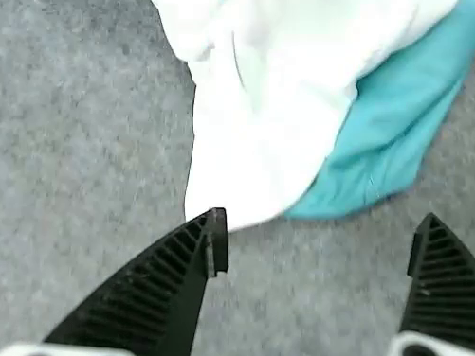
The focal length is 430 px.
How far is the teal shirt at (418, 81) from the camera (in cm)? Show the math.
Real span ≈ 3.9 cm
Endpoints: (384, 62), (452, 100)
Span in pixels = √((452 - 384)² + (100 - 62)²) = 78 px
Distance = focal length · real span / span in pixels = 430 · 3.9 / 78 = 21.5 cm
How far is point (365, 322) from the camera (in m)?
0.230
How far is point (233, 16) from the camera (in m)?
0.210
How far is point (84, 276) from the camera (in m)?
0.240
